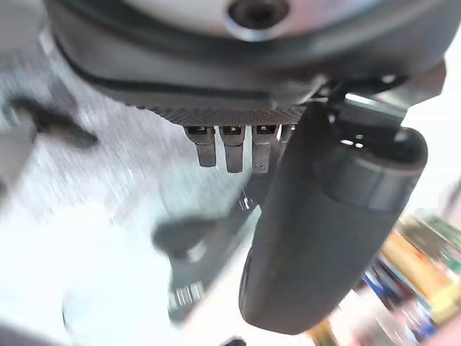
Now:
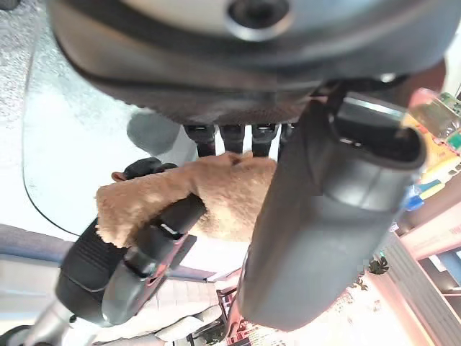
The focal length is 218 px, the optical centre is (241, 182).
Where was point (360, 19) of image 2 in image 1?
on the gripper
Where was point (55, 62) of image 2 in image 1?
[132, 217]
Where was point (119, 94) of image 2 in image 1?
on the gripper
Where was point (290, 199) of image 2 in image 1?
on the gripper
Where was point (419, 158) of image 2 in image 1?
on the gripper
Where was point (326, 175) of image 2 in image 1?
on the gripper
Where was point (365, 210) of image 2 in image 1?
on the gripper
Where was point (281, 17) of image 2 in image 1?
on the gripper
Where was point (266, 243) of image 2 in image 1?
on the gripper
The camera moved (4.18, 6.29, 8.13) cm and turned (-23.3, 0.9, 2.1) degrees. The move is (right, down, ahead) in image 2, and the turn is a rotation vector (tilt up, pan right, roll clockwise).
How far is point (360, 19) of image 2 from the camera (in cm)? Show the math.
Match in image 1: it moves with the camera, so can't triangulate
Depth ≈ 3.9 cm
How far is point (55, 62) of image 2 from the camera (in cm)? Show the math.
Match in image 1: (132, 217)
Lens distortion: small
Without the rotation = (132, 217) rotated by (23.3, -0.9, -2.1) degrees = (126, 131)
Parallax in x = 126 - 55 = 71 px
Pixels from centre = 126 - 241 = -115 px
Depth = (focal length · move right - pixels from centre · move ahead) / parallax = (218 · 4.18 - (-115) · 8.13) / 71 = (911.24 - (-934.95)) / 71 = 1846.19 / 71 = 26.0 cm
